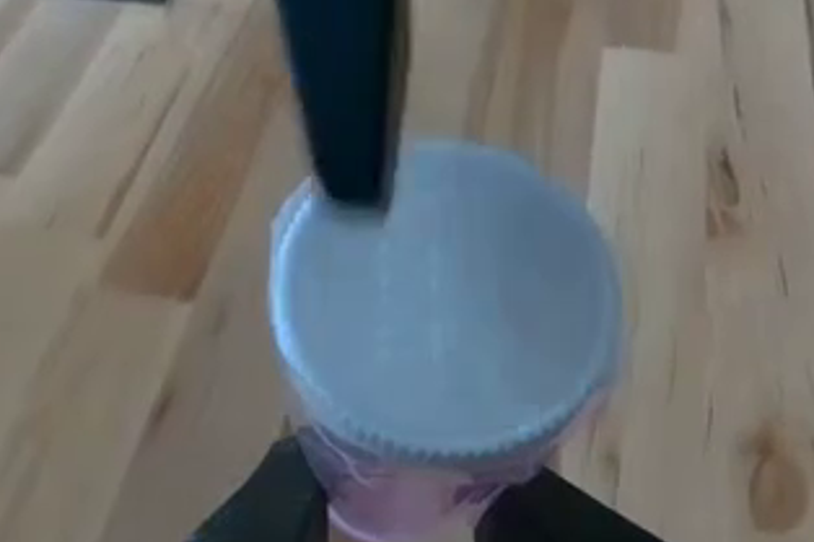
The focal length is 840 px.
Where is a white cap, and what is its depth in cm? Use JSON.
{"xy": [444, 302], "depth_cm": 6.7}
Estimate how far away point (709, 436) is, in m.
0.264
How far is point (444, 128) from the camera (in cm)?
34.3
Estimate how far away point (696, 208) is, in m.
0.315
